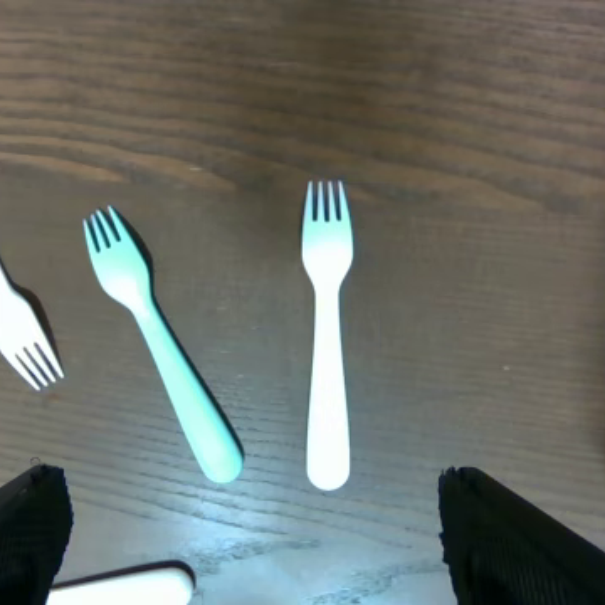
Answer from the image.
Compute the distance from the fingertips to the white fork at (328, 220). Answer: 20.4 centimeters.
